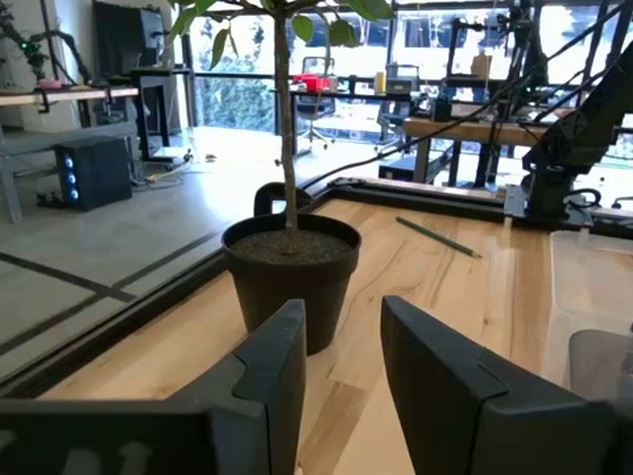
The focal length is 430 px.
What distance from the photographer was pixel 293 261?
361mm

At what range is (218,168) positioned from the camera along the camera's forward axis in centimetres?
457.5

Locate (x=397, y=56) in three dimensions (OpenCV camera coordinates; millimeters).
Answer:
(708, -1589, 3777)

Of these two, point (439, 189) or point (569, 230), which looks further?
point (439, 189)

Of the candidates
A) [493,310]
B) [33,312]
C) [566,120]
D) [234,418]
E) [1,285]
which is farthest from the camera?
[1,285]

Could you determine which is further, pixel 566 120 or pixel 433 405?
pixel 566 120

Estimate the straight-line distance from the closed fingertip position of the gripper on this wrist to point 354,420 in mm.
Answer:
231

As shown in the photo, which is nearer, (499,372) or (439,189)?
(499,372)

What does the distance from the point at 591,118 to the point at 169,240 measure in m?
2.53

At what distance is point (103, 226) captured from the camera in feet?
9.71

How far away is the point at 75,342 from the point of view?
361 mm

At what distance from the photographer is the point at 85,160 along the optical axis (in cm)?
317.6

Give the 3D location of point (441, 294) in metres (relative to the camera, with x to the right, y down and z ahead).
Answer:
(0.140, 0.065, 0.486)

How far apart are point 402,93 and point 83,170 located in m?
2.56

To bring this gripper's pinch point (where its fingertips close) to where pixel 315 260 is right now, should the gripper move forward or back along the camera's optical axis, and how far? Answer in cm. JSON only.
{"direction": "forward", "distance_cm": 25.5}

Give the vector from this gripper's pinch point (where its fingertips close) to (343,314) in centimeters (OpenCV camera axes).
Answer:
(2.1, 5.9, 33.1)

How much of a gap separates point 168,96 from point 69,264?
2.96 m

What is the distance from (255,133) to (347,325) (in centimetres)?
487.1

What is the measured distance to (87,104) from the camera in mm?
3510

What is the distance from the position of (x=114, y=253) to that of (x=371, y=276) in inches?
94.60

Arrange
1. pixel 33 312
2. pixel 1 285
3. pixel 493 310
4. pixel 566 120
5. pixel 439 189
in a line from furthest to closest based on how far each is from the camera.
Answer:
pixel 1 285 → pixel 33 312 → pixel 439 189 → pixel 566 120 → pixel 493 310

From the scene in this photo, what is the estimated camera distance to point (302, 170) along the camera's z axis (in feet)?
12.81

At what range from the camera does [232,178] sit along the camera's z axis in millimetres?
4234

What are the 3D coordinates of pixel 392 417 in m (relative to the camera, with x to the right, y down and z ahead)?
(0.056, 0.133, 0.314)

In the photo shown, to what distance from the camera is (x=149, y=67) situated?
14.733 feet

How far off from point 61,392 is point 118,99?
386.8 cm

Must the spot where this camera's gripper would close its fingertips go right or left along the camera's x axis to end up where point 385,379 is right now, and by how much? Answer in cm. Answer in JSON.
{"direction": "right", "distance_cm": 5.0}
